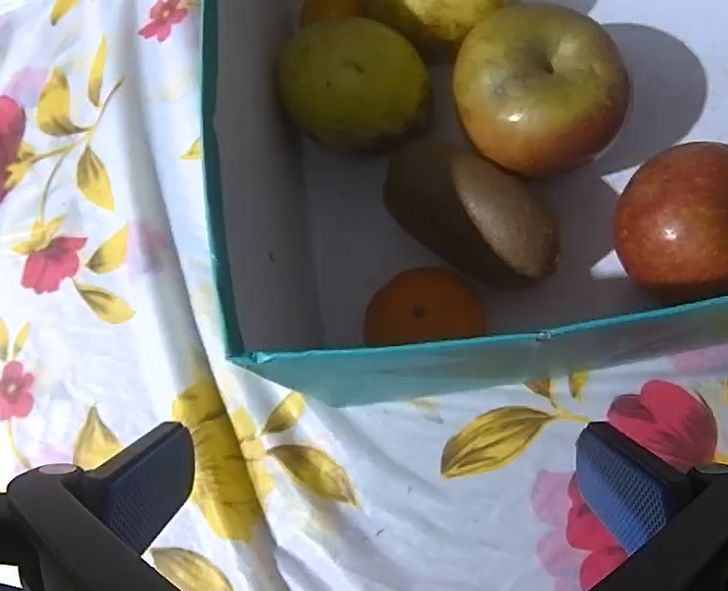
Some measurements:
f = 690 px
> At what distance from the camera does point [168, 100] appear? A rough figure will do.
I'd say 32 cm.
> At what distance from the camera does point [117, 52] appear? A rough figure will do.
I'd say 34 cm.
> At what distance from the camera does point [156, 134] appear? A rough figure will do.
I'd say 32 cm.
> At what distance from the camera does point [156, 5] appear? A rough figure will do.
I'd say 34 cm.
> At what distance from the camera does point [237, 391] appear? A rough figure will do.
I'd say 28 cm.
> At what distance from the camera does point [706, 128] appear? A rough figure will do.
I'd say 27 cm.
